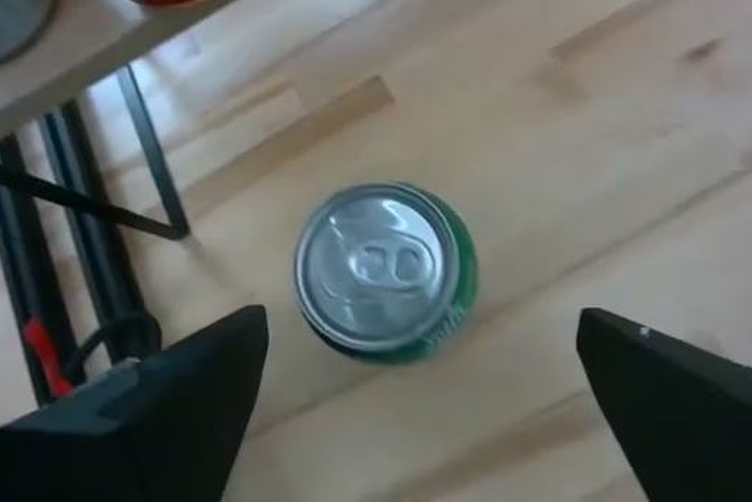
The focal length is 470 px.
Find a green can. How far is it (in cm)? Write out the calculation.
Position in the image: (384, 271)
Endpoints: (294, 273), (474, 273)
Span in the image = 474 - 294 = 180 px
Physical span ≈ 5.8 cm
Distance from the camera = focal length · physical span / span in the image = 470 · 5.8 / 180 = 15.1 cm
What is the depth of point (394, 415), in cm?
25.5
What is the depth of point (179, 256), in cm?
29.8
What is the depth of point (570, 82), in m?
0.273
